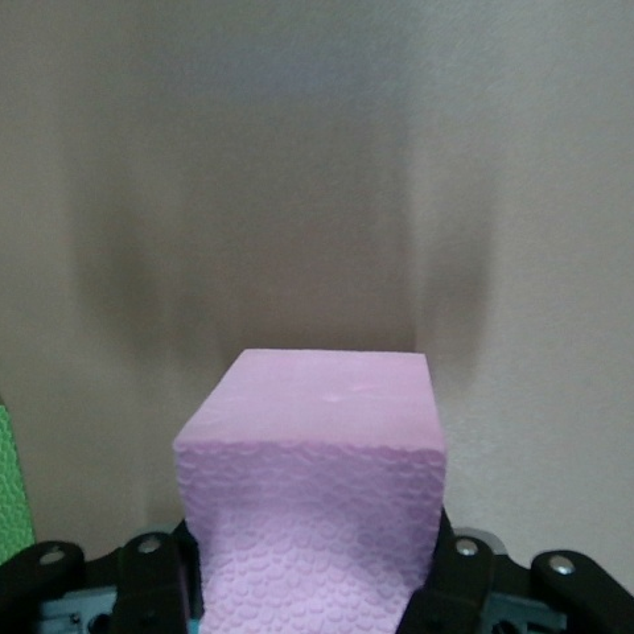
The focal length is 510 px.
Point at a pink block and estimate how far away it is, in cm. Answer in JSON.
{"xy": [311, 456], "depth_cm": 10.8}
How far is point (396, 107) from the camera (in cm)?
16.5
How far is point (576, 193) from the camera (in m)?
0.169
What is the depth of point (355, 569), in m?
0.117
